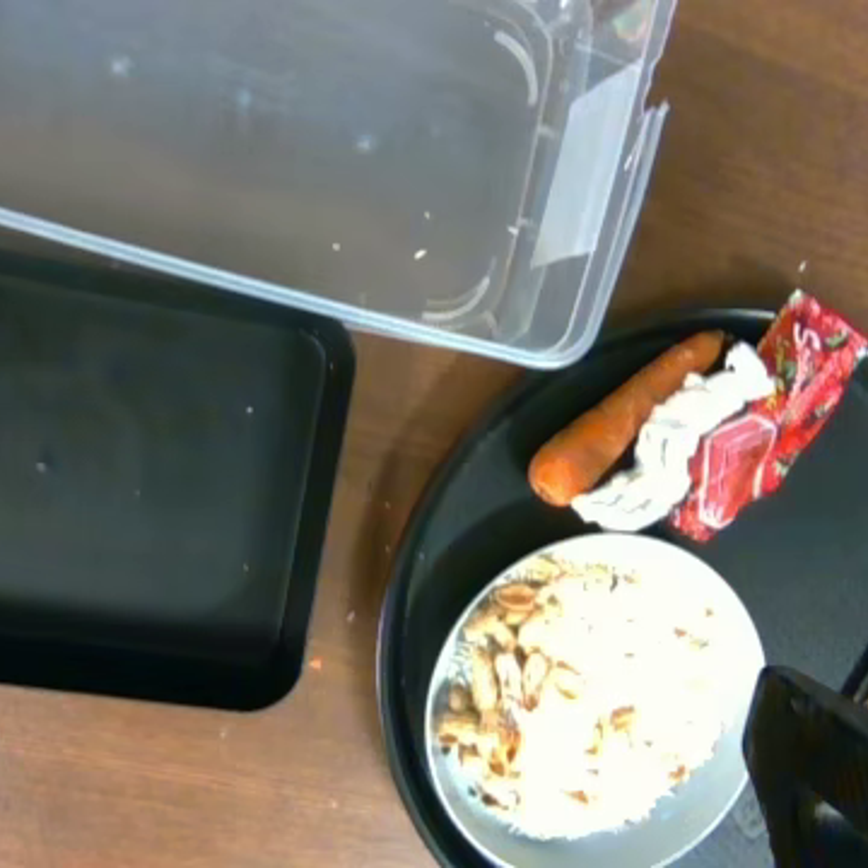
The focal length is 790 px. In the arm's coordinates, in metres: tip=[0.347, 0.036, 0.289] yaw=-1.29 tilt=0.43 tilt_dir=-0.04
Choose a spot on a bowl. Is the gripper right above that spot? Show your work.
Bowl: pixel (678, 816)
Where the gripper would land: (285, 476)
Offset right in the image ≈ 0.214 m
Offset up in the image ≈ -0.187 m
Image right, in the arm's axes = (cos(yaw), sin(yaw)) = (cos(-1.29), sin(-1.29)) = (0.277, -0.961)
Image up, in the arm's axes = (-sin(yaw), cos(yaw)) = (0.961, 0.277)
Move = offset right * image right + offset up * image up = 0.214 * (0.277, -0.961) + (-0.187) * (0.961, 0.277) = (-0.120, -0.257) m
Target = tip + move = (0.347, 0.036) + (-0.120, -0.257) = (0.227, -0.221) m
Length of the move = sqrt((-0.120)^2 + (-0.257)^2) = 0.284 m
Lined up (within 0.02 m)? 0.284 >= 0.02, so no
